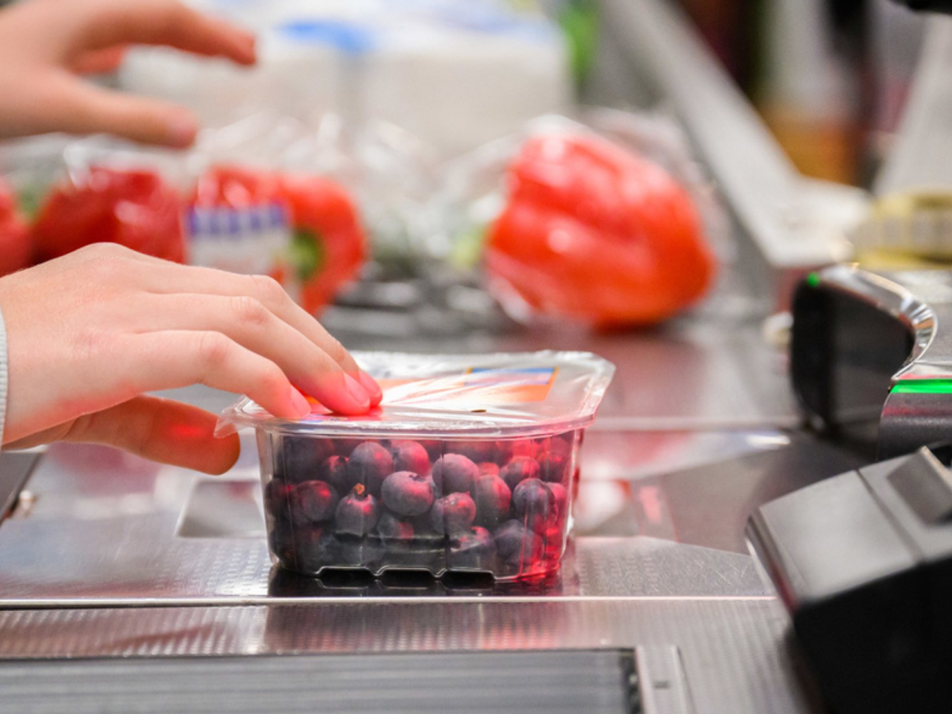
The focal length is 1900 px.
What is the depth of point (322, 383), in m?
0.621
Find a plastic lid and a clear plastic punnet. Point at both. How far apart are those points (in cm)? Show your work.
Plastic lid: at (457, 394), depth ≈ 65.1 cm
Clear plastic punnet: at (431, 465), depth ≈ 60.8 cm
Gap in the image plane ≈ 2.4 cm
Depth gap = 65.1 - 60.8 = 4.3 cm
Straight-line distance = sqrt(gap in the image plane^2 + depth gap^2) = sqrt(2.4^2 + 4.3^2) = 4.9 cm
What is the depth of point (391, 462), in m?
0.608
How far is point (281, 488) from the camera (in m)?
0.624
